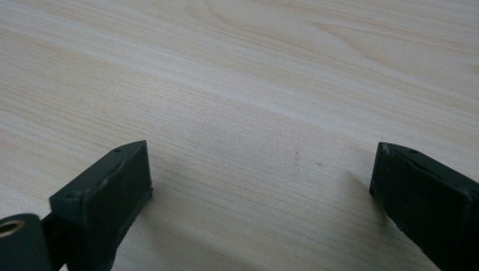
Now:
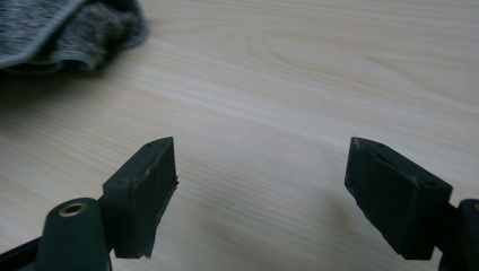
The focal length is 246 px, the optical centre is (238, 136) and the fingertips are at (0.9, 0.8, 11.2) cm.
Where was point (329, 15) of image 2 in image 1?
out of view
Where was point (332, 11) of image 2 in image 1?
out of view
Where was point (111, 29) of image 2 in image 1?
out of view
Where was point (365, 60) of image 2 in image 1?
[309, 25]
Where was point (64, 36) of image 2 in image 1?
out of view
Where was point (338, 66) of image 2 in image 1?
[281, 29]
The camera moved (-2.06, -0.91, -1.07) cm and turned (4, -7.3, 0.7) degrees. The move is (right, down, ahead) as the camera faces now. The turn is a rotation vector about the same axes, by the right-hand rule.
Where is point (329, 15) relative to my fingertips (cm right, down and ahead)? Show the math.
In image 1: out of view, so can't triangulate
Depth ≈ 18.2 cm
Right of the camera = (x − centre x) × depth ÷ focal length = (329 − 238) × 18.2 ÷ 246 = 6.7 cm
Down from the camera = (y − centre y) × depth ÷ focal length = (15 − 136) × 18.2 ÷ 246 = -9.0 cm
From the fingertips = (right, down, depth) − fingertips = (6.7, -9.0, 18.2) − (0.9, 0.8, 11.2) = (5.8, -9.8, 7.0) cm
Would closing now pinch that exact spot? no
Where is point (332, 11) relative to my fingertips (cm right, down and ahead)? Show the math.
In image 1: out of view, so can't triangulate
Depth ≈ 18.4 cm
Right of the camera = (x − centre x) × depth ÷ focal length = (332 − 238) × 18.4 ÷ 246 = 7.0 cm
Down from the camera = (y − centre y) × depth ÷ focal length = (11 − 136) × 18.4 ÷ 246 = -9.3 cm
From the fingertips = (right, down, depth) − fingertips = (7.0, -9.3, 18.4) − (0.9, 0.8, 11.2) = (6.1, -10.1, 7.2) cm
Would closing now pinch that exact spot? no
